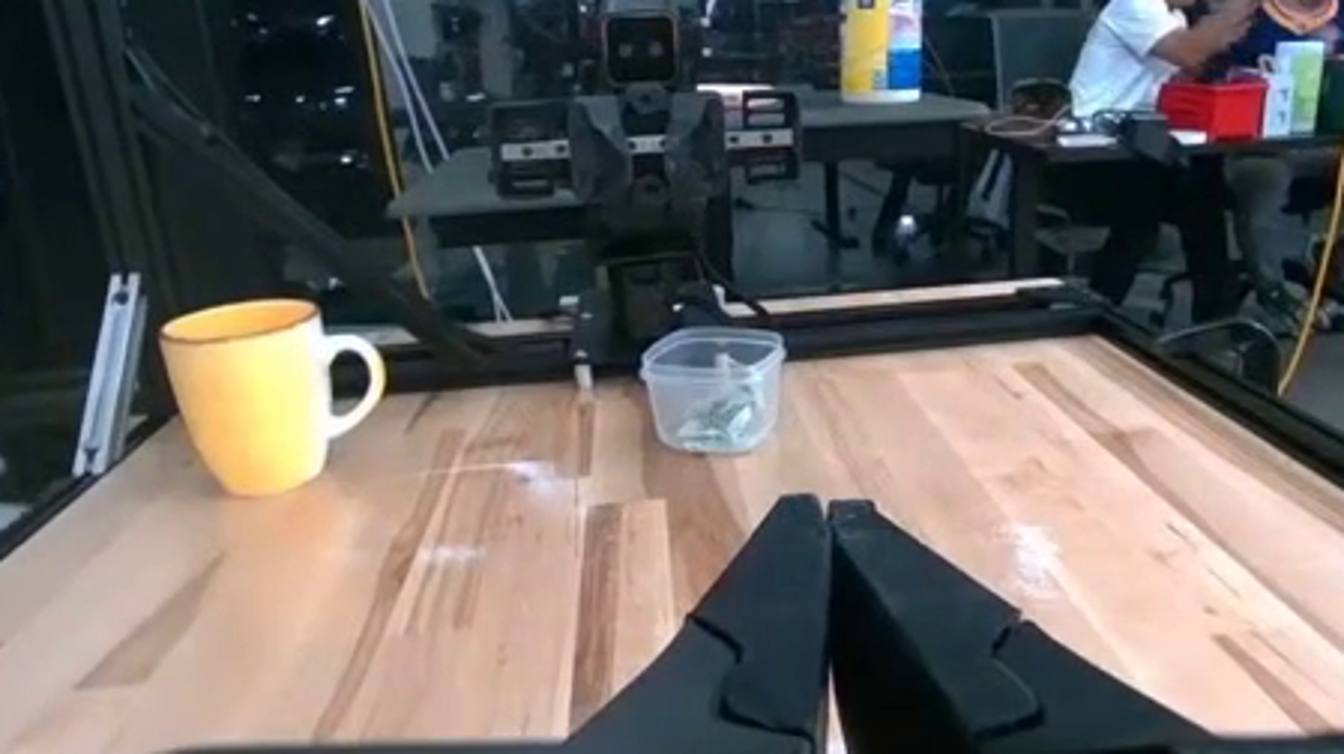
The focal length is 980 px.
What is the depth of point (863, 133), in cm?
121.2
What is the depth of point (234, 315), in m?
0.600
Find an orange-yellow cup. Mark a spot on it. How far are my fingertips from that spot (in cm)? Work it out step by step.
Where the fingertips would meet: at (834, 534), depth ≈ 10.9 cm
Orange-yellow cup: at (261, 396), depth ≈ 55.4 cm
Ahead = object depth − fingertip depth = 55.4 − 10.9 = 44.5 cm
Right of the fingertips ≈ -28.4 cm
Down from the fingertips ≈ -0.2 cm
Straight-line distance = √(ahead² + right² + down²) = √(44.5² + (-28.4)² + (-0.2)²) = 52.8 cm
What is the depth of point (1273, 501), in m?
0.519
